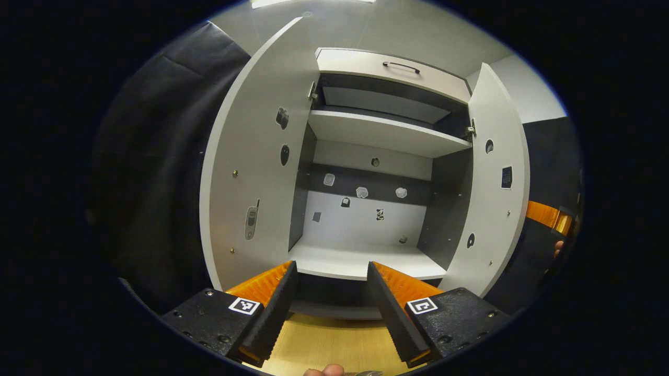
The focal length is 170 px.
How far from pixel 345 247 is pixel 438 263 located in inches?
12.99

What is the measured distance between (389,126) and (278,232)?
1.275 ft

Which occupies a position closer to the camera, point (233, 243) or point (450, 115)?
point (233, 243)

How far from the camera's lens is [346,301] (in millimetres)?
425

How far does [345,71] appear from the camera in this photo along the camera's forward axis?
1.147ft

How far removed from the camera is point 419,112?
0.515 metres

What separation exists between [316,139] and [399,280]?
1.984 ft

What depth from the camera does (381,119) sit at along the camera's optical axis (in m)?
0.378

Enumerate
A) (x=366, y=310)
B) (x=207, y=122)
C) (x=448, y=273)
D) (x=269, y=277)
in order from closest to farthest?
(x=269, y=277) < (x=448, y=273) < (x=366, y=310) < (x=207, y=122)

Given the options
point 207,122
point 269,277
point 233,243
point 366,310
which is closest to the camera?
point 269,277

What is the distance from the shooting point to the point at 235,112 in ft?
0.403

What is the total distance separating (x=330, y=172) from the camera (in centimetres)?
62.4

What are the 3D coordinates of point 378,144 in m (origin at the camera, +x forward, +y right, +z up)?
(0.574, 0.164, 0.188)

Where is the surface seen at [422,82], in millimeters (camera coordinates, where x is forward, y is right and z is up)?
(338, 257, 356)

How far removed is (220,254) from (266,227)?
4.48 inches

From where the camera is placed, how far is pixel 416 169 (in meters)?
0.609

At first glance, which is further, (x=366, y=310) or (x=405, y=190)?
(x=405, y=190)

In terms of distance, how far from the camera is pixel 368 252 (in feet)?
1.740

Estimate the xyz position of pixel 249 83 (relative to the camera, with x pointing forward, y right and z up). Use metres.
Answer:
(0.123, -0.088, 0.126)

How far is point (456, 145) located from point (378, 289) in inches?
19.78

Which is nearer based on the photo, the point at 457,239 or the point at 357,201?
the point at 457,239

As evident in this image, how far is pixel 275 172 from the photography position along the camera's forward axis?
0.818ft

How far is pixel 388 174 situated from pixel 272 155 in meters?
0.487
